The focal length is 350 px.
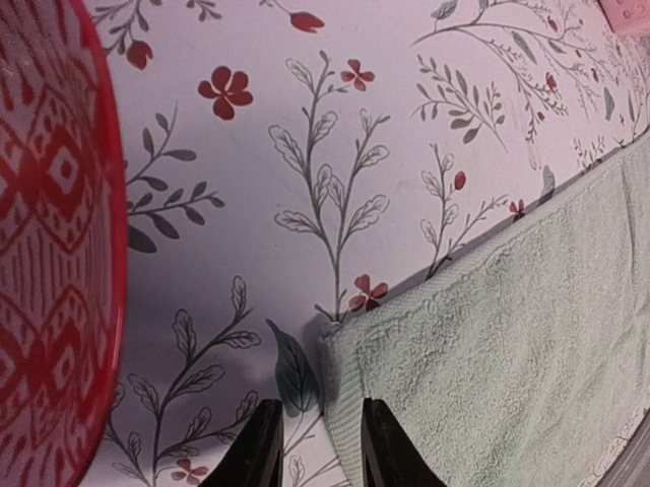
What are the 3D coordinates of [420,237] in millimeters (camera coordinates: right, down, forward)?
(35, 0, 120)

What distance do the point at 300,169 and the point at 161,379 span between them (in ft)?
0.25

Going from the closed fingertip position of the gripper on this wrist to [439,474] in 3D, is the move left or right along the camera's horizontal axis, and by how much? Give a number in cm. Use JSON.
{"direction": "right", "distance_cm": 5.3}

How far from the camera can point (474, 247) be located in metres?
0.13

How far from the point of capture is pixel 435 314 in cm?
12.1

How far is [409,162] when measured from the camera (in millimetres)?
118

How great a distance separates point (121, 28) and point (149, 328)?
0.308 feet

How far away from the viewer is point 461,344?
12.5 cm

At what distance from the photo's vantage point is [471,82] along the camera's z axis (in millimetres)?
130

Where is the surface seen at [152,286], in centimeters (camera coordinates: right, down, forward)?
(-4.8, 1.4, 9.0)

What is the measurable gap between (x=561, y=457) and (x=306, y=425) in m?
0.20

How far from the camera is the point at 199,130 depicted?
0.09 m

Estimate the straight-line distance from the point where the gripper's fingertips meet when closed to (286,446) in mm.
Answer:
26

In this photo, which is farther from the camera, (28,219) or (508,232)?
(508,232)

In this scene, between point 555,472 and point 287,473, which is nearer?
point 287,473

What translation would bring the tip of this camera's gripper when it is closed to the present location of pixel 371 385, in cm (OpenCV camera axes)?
(1.7, -0.1, 1.9)

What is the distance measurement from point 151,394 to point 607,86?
13.01 inches

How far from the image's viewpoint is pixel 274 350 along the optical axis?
10.3 centimetres

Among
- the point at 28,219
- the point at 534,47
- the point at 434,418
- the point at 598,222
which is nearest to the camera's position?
the point at 28,219

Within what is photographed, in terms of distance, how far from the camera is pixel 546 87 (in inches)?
5.93

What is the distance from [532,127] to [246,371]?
6.54 inches

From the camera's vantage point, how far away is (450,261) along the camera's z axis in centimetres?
12.5

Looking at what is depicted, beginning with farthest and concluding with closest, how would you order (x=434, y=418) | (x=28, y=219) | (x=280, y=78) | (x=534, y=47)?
(x=534, y=47), (x=434, y=418), (x=280, y=78), (x=28, y=219)

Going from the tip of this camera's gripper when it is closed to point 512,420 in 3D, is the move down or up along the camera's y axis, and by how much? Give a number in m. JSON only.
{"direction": "down", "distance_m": 0.040}

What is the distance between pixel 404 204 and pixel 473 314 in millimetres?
54

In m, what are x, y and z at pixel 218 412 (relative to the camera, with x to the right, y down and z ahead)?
(-0.032, 0.055, 0.097)

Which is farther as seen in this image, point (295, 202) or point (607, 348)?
point (607, 348)
